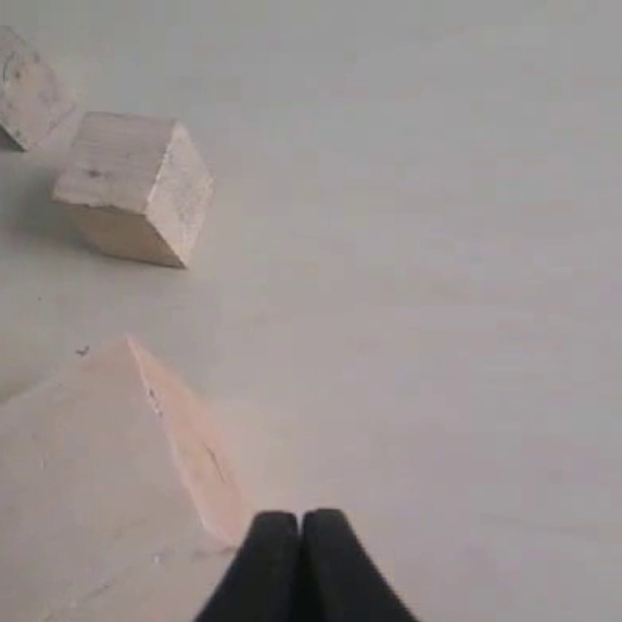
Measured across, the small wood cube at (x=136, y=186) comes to 6.6 cm.
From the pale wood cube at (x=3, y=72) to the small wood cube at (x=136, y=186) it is 13.4 cm.
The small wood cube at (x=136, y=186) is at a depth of 34.1 cm.
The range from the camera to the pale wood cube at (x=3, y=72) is 41.4 cm.
